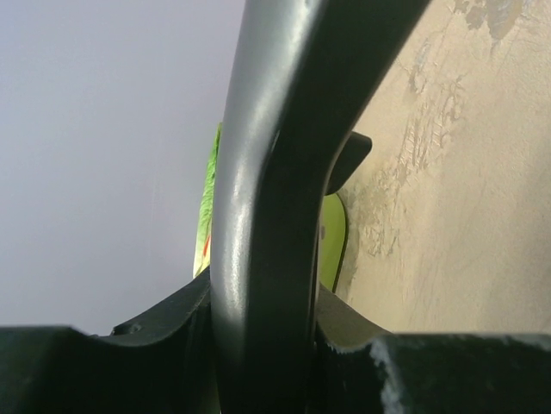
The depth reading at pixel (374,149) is 0.352 metres.
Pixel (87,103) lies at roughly 0.540 metres from the camera.
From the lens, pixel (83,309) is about 0.615 metres away.
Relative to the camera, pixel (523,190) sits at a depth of 0.194 metres.
